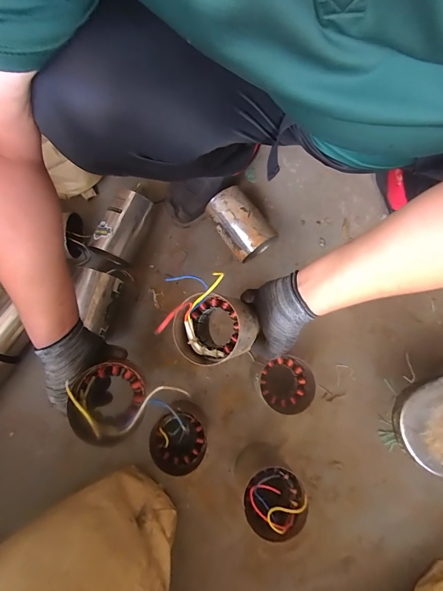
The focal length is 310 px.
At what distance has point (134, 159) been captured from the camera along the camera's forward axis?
276 millimetres

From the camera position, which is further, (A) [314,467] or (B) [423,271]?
(A) [314,467]

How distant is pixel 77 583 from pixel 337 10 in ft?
1.832

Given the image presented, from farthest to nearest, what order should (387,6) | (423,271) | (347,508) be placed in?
(347,508) > (423,271) > (387,6)

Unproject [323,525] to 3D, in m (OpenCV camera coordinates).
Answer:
(0.173, 0.390, 0.579)

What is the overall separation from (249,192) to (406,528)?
2.254 feet

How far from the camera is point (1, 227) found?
0.977ft

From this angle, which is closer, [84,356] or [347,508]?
[84,356]

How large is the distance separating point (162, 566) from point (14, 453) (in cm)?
32.5

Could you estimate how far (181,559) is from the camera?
0.561 meters

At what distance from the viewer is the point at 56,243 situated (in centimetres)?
35.8

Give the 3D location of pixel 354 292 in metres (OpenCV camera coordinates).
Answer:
(0.156, -0.007, 0.372)

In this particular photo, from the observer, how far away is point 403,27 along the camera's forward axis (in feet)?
0.605

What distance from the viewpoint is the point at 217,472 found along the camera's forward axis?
0.581 m

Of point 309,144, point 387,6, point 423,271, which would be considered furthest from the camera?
point 309,144

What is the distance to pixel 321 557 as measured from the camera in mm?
571

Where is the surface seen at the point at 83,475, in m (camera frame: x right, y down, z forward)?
(-0.247, 0.315, 0.565)

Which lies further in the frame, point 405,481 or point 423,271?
point 405,481

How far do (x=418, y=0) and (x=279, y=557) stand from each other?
73.0cm

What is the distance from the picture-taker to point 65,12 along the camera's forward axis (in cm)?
18.0

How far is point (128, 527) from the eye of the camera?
45.7cm

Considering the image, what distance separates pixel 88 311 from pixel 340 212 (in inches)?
22.23
